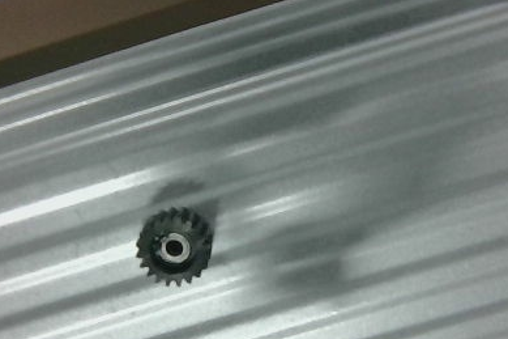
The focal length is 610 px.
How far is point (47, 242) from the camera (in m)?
0.181
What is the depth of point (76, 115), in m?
0.173
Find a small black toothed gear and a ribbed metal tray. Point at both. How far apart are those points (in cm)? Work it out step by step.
Small black toothed gear: pixel (176, 238), depth ≈ 17.3 cm
Ribbed metal tray: pixel (423, 147), depth ≈ 17.8 cm
Offset in the image plane ≈ 7.6 cm
Depth offset = 17.8 - 17.3 = 0.5 cm
Total distance = √(offset in the image plane² + depth offset²) = √(7.6² + 0.5²) = 7.6 cm
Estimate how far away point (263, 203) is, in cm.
18.0
